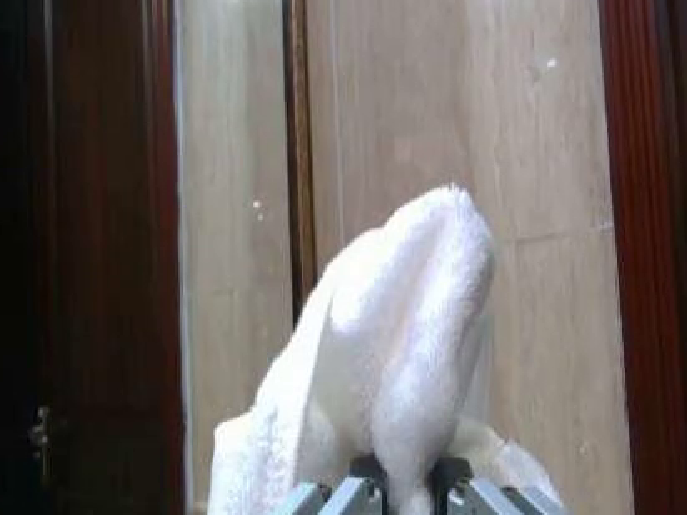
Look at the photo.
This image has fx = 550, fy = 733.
Input: in the picture how much farther away the spot at [134, 454] is than the spot at [417, 44]
I need it in inches.
Output: 16.0
Input: At what distance from the camera does the spot at [386, 464] appear? I need it in inches.
Output: 8.1
Input: If you measured straight from the towel at [391, 370] to the spot at [669, 354] with a ruler, what would you get? I need it in inches.
Output: 19.2
Input: Depth reading at the towel at [391, 370]? I need it in inches.
Output: 8.4
Input: So how far away from us is the spot at [639, 502] in this picture? I need it in inches.
Output: 22.4
Input: what depth is the spot at [275, 172] at
I need it in inches.
Output: 36.5
Input: The spot at [265, 459] and the spot at [669, 354]: how much farther off is the second one? I need it in inches.
Output: 13.8
